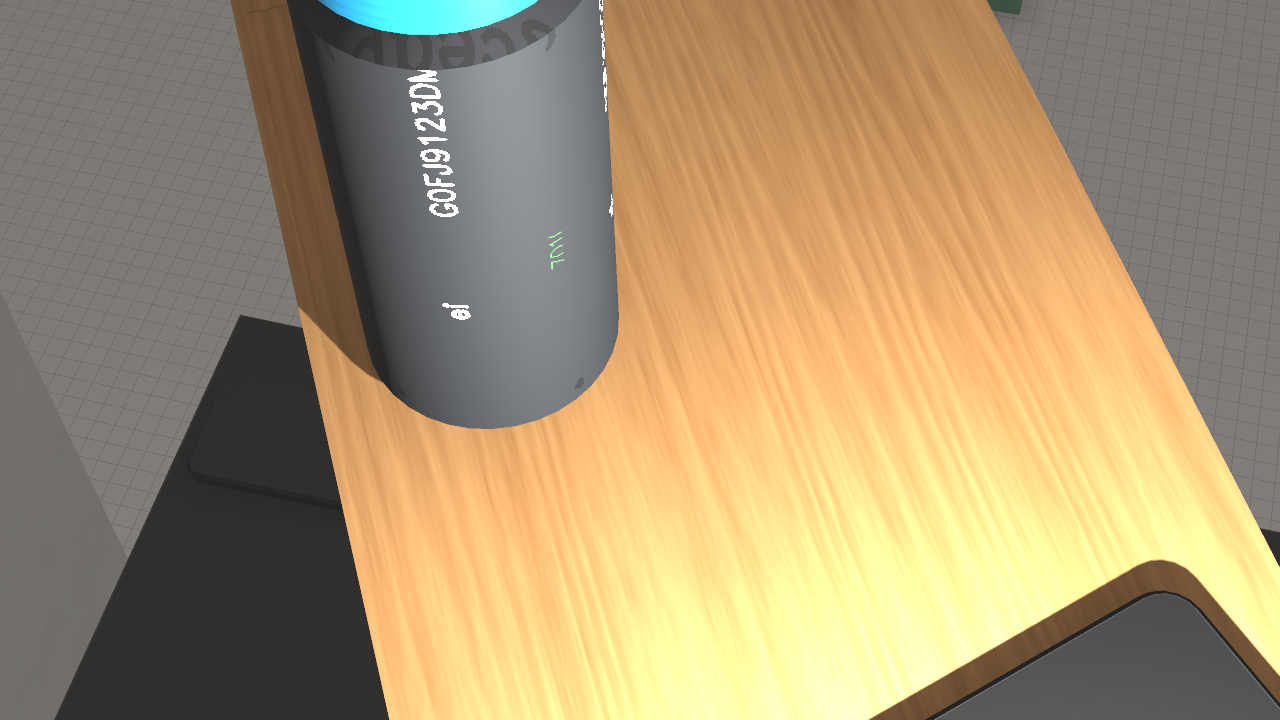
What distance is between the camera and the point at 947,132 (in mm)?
548

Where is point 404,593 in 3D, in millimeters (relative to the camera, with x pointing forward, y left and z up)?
(472, 55, -54)

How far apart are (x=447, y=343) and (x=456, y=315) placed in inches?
0.47

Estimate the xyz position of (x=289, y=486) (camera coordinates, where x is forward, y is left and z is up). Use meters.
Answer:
(1.112, 0.192, -0.069)

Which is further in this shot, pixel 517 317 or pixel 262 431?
pixel 262 431

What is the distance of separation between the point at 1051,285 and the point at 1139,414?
4.3 centimetres

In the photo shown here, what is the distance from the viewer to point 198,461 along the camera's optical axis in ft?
3.682

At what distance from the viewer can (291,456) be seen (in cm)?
112.3

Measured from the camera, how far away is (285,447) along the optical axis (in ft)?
3.695

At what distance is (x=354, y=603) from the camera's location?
1080 millimetres

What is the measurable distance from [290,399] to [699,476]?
68.9cm

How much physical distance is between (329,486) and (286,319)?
866mm

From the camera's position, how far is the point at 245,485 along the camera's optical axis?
111.4cm

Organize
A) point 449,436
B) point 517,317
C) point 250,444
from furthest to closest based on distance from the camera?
1. point 250,444
2. point 449,436
3. point 517,317

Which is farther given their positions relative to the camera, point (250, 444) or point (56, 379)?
point (56, 379)

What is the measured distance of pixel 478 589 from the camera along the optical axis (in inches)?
18.59

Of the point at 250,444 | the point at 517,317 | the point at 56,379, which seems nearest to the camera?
the point at 517,317

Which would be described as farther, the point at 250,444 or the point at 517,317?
the point at 250,444

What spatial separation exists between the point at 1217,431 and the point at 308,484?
3.385ft

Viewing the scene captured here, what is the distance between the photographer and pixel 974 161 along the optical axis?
542 mm

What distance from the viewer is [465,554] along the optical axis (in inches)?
18.80

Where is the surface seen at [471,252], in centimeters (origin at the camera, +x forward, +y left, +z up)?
(43.2, 3.6, 2.3)

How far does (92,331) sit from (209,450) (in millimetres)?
877
